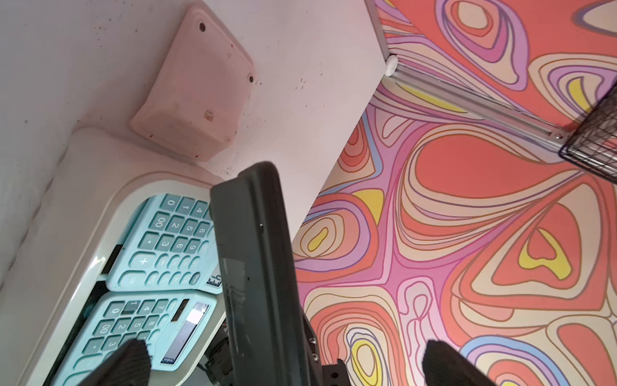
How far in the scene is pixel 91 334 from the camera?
9.89 inches

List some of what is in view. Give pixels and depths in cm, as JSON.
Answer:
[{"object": "pink case", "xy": [194, 83], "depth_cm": 29.6}, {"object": "dark slab", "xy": [259, 280], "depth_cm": 12.3}]

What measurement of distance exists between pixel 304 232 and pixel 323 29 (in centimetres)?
56.0

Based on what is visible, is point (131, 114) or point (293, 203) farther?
point (293, 203)

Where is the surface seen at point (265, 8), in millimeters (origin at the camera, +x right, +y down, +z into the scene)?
(-56, -222, 351)

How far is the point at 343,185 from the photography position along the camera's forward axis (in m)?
0.829

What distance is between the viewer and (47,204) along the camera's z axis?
24.2 cm

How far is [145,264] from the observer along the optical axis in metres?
0.259

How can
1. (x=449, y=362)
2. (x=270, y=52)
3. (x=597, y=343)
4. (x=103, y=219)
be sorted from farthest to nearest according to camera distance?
1. (x=597, y=343)
2. (x=270, y=52)
3. (x=103, y=219)
4. (x=449, y=362)

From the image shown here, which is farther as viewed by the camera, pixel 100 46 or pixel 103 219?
pixel 100 46

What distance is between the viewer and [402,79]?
776 mm

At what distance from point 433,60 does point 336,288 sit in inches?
24.54

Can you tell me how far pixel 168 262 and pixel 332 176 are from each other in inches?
24.49

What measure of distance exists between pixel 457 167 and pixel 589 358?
46.0 centimetres

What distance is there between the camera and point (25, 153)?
0.752 feet

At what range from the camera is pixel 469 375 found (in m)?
0.075

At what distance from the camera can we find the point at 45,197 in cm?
25.2

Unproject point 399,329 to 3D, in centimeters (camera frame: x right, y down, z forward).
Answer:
(24.8, 35.1, 71.7)
